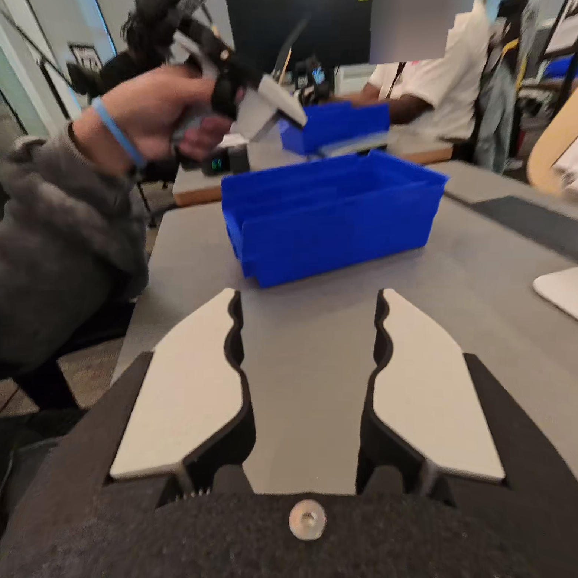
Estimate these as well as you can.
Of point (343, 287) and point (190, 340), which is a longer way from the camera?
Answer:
point (343, 287)
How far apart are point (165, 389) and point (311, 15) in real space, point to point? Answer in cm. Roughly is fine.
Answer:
397 cm
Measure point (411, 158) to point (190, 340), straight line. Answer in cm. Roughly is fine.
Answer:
88 cm
